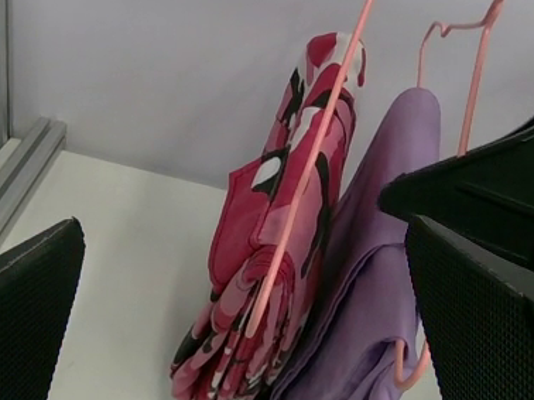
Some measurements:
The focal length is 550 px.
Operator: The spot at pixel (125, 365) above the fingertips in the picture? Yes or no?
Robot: no
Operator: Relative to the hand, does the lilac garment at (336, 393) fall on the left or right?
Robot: right
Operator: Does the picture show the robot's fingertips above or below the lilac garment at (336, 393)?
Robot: above
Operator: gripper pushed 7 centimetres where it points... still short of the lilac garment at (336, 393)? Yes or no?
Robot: no
